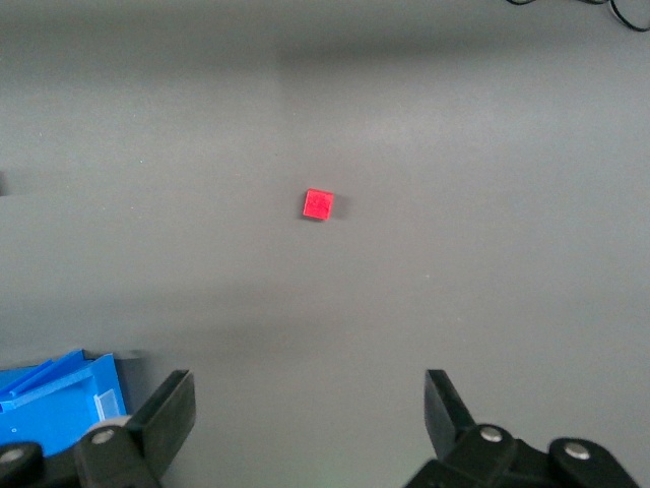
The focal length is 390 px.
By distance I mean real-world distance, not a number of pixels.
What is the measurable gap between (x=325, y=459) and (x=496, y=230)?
18.25 inches

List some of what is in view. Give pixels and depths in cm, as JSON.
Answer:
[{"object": "table", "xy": [306, 408], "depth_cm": 63.9}]

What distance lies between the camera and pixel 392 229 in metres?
0.583

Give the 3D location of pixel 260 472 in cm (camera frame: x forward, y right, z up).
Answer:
(66.1, -11.4, -38.4)

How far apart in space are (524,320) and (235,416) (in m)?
0.488

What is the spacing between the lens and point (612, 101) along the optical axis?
21.56 inches

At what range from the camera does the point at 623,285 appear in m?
0.595

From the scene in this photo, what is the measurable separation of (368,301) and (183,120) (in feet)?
1.242

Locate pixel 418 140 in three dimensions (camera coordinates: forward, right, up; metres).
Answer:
(0.560, 0.130, 0.149)

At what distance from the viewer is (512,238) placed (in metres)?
0.584

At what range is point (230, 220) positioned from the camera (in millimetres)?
582

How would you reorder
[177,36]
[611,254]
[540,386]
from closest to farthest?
[177,36] → [611,254] → [540,386]

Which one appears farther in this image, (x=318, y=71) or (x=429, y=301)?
(x=429, y=301)

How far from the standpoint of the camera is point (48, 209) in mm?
583

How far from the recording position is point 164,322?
61.3 cm

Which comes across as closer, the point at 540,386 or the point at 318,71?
the point at 318,71

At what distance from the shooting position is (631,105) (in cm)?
54.8

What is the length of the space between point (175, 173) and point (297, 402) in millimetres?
404
